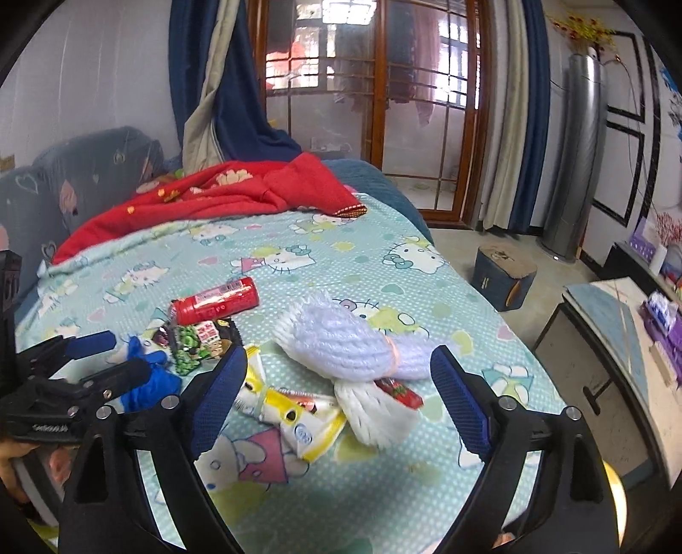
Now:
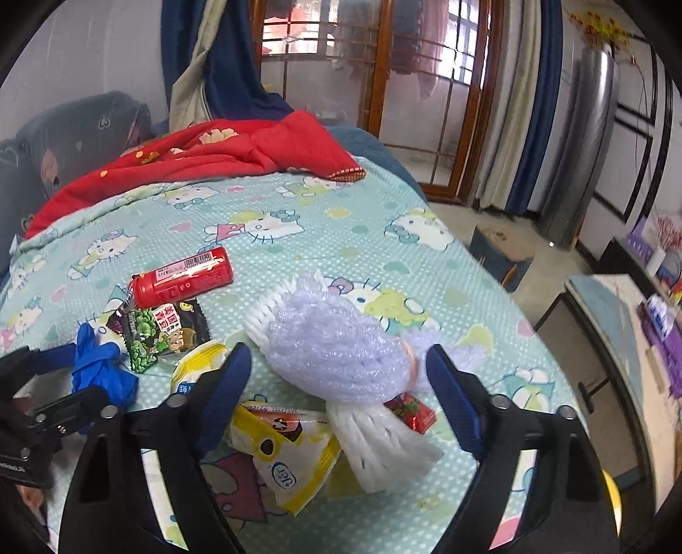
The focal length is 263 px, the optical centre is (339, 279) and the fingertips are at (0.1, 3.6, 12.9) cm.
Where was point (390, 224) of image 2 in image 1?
[388, 253]
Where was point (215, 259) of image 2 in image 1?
[244, 287]
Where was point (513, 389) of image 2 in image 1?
[490, 380]
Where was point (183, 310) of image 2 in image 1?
[221, 325]
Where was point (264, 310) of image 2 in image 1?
[287, 322]
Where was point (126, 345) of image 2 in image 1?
[172, 353]
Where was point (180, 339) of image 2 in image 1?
[220, 347]
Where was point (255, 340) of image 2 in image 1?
[280, 343]
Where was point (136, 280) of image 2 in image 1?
[178, 303]
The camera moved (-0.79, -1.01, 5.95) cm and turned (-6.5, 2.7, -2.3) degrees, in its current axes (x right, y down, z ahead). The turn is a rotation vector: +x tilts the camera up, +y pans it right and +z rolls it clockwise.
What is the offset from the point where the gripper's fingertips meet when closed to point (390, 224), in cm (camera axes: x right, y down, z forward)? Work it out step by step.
Match in image 1: (388, 253)
Lens distortion: too large to triangulate
Depth by eye: about 33.9 cm
Right of the camera: about 6.9 cm
Down from the camera: about -7.4 cm
From the fingertips = (right, down, depth) - fingertips = (6.9, -7.4, 33.9) - (0.1, 3.6, 12.9) = (6.8, -11.0, 21.0) cm
Between the fingers? no
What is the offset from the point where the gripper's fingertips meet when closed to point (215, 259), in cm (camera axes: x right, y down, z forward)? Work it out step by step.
Match in image 1: (244, 287)
Lens distortion: too large to triangulate
Depth by eye: about 21.5 cm
Right of the camera: about -11.0 cm
Down from the camera: about -1.8 cm
From the fingertips = (right, down, depth) - fingertips = (-11.0, -1.8, 21.5) - (0.1, 3.6, 12.9) = (-11.1, -5.4, 8.6) cm
Between the fingers? no
